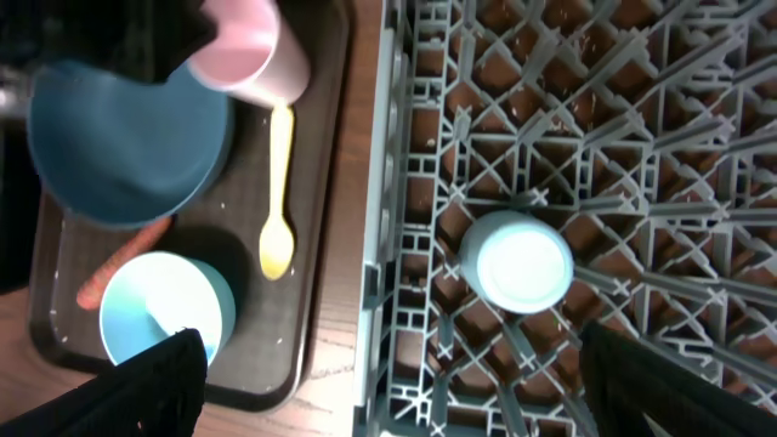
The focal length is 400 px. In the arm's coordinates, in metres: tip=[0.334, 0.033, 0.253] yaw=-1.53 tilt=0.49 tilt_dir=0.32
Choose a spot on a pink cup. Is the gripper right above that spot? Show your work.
Pink cup: pixel (251, 66)
Where the gripper would land: (429, 269)
Error right in the image ≈ -0.134 m
Error up in the image ≈ 0.162 m
Image right, in the arm's axes = (cos(yaw), sin(yaw)) = (cos(-1.53), sin(-1.53)) = (0.041, -0.999)
Image up, in the arm's axes = (-sin(yaw), cos(yaw)) = (0.999, 0.041)
Move = error right * image right + error up * image up = -0.134 * (0.041, -0.999) + 0.162 * (0.999, 0.041) = (0.156, 0.141) m
Goal = tip + move = (0.334, 0.033) + (0.156, 0.141) = (0.490, 0.174) m
Distance to move = sqrt(0.156^2 + 0.141^2) = 0.210 m
Lined up (within 0.02 m)? 0.210 >= 0.02, so no
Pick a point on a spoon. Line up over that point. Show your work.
Spoon: pixel (276, 237)
Where the gripper would land: (429, 269)
Error right in the image ≈ -0.142 m
Error up in the image ≈ 0.028 m
Image right, in the arm's axes = (cos(yaw), sin(yaw)) = (cos(-1.53), sin(-1.53)) = (0.041, -0.999)
Image up, in the arm's axes = (-sin(yaw), cos(yaw)) = (0.999, 0.041)
Move = error right * image right + error up * image up = -0.142 * (0.041, -0.999) + 0.028 * (0.999, 0.041) = (0.022, 0.143) m
Goal = tip + move = (0.334, 0.033) + (0.022, 0.143) = (0.356, 0.176) m
Distance to move = sqrt(0.022^2 + 0.143^2) = 0.145 m
Lined up already (within 0.02 m)? 0.145 >= 0.02, so no
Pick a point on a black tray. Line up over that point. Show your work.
Black tray: pixel (255, 374)
Where the gripper would land: (429, 269)
Error right in the image ≈ -0.166 m
Error up in the image ≈ -0.104 m
Image right, in the arm's axes = (cos(yaw), sin(yaw)) = (cos(-1.53), sin(-1.53)) = (0.041, -0.999)
Image up, in the arm's axes = (-sin(yaw), cos(yaw)) = (0.999, 0.041)
Move = error right * image right + error up * image up = -0.166 * (0.041, -0.999) + (-0.104) * (0.999, 0.041) = (-0.111, 0.162) m
Goal = tip + move = (0.334, 0.033) + (-0.111, 0.162) = (0.223, 0.195) m
Distance to move = sqrt((-0.111)^2 + 0.162^2) = 0.196 m
Lined up already (within 0.02 m)? 0.196 >= 0.02, so no
